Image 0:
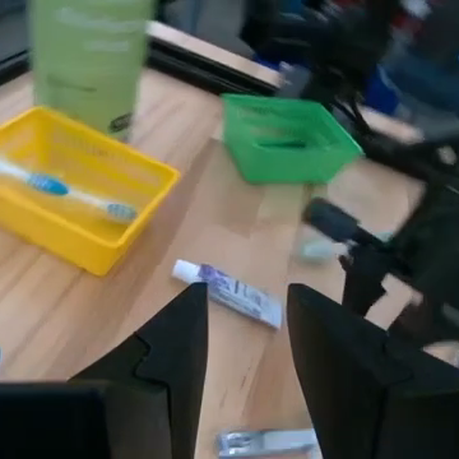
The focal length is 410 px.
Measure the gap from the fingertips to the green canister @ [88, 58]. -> 33.9 cm
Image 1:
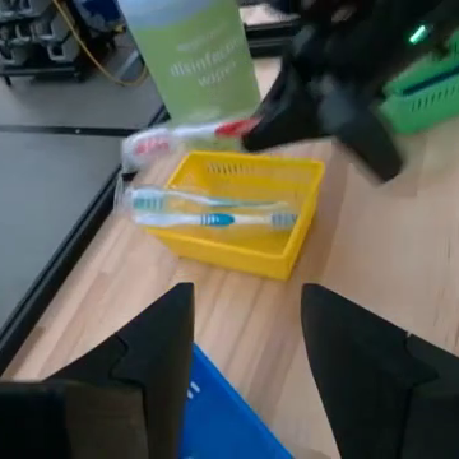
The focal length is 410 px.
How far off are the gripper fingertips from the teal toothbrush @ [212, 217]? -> 28.8 cm
